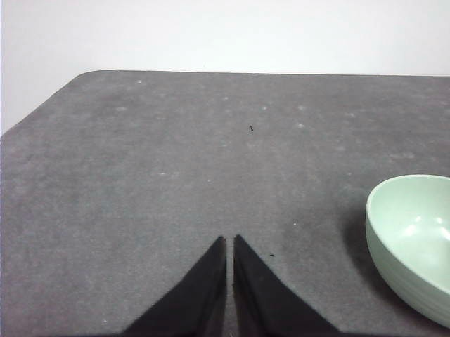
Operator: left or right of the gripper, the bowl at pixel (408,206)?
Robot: Right.
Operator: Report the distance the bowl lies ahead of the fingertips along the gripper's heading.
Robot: 14.5 cm.
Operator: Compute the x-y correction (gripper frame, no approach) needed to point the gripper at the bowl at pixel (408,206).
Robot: 15.4 cm to the right and 5.8 cm down.
